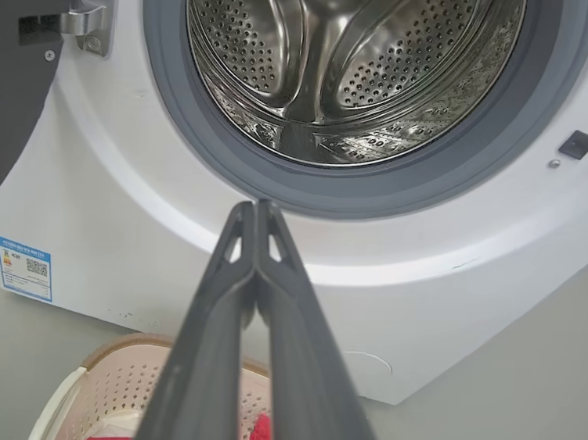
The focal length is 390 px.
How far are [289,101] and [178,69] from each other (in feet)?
1.446

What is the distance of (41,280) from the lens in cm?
48.6

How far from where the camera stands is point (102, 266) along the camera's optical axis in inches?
18.01

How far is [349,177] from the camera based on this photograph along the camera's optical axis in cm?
44.2

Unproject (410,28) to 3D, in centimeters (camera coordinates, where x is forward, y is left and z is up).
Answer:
(64.2, -19.5, 32.2)

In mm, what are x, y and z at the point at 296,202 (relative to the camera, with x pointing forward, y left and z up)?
(399, -2, 19)

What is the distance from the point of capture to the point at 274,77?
2.310 ft

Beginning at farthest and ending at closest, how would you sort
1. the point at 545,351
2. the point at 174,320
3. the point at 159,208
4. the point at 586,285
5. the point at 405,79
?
1. the point at 586,285
2. the point at 545,351
3. the point at 405,79
4. the point at 174,320
5. the point at 159,208

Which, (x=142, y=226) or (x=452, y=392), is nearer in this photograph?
(x=142, y=226)

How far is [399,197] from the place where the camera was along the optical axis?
1.272ft

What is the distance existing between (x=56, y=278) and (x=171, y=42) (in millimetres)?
353

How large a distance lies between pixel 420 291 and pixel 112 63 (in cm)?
38.5

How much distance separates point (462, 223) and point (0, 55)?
411 mm

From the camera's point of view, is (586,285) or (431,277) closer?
(431,277)

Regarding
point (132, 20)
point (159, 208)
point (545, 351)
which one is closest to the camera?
point (132, 20)

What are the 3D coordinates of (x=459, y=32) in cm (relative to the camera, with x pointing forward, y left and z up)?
(65.2, -28.0, 31.8)

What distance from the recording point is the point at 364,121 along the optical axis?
739 mm

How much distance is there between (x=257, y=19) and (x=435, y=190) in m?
0.452

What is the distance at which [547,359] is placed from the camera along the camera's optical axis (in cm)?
87.9

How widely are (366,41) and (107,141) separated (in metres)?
0.481

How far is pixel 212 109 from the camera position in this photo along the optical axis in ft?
1.316

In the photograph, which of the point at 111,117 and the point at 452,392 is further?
the point at 452,392

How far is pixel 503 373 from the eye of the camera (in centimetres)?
80.2
